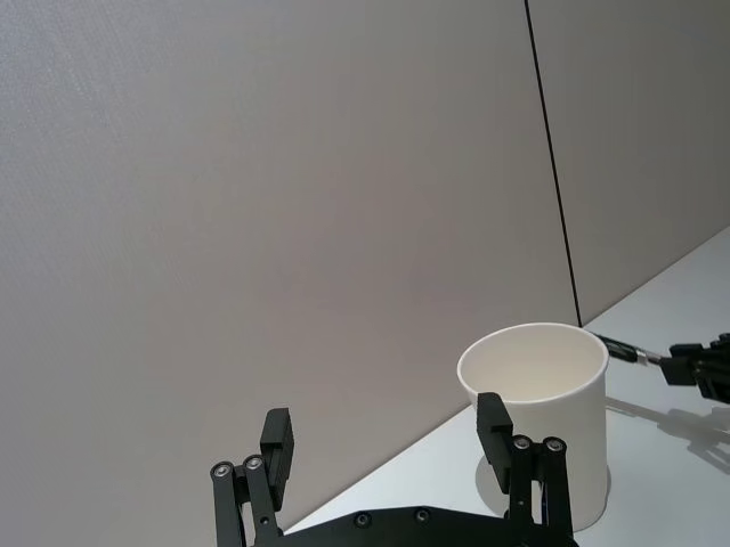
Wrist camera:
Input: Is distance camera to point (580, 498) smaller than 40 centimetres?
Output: Yes
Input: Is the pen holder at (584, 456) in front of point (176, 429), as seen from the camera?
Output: Yes
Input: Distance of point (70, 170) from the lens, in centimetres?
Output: ~26.0 centimetres
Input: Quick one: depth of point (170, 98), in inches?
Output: ~11.1 inches
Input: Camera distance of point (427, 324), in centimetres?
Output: ~40.0 centimetres
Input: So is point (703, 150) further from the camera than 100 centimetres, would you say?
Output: No
